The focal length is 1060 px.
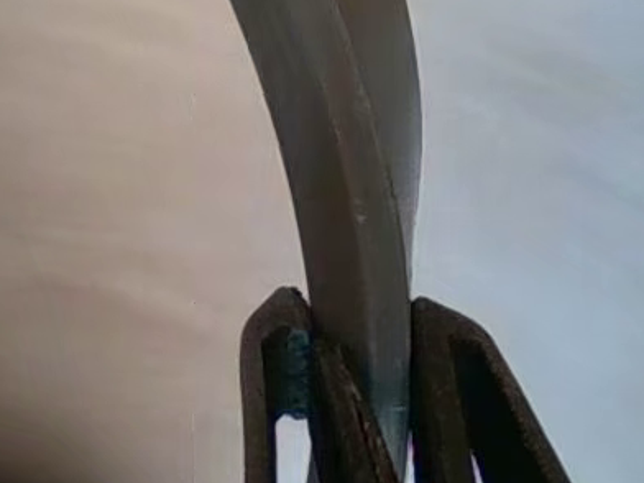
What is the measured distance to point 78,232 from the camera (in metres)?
0.645

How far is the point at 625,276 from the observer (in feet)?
2.490

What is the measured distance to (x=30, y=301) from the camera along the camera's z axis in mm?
656

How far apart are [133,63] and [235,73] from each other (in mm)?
58

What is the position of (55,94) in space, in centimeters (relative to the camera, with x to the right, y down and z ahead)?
(-14.9, -8.0, 60.5)

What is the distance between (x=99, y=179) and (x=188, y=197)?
5.6 cm

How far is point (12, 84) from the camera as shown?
0.596m

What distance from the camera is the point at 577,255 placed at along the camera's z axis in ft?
2.432

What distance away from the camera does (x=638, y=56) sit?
686mm

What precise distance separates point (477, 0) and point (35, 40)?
0.830ft

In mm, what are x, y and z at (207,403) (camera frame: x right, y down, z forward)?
(-80, 113, 730)

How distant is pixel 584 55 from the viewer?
0.676 m

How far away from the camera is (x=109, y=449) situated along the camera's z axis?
72.7 centimetres

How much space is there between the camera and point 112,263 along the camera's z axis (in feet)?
2.175

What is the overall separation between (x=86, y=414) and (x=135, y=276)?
0.360 ft

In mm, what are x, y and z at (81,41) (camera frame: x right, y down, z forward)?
(-132, -107, 597)
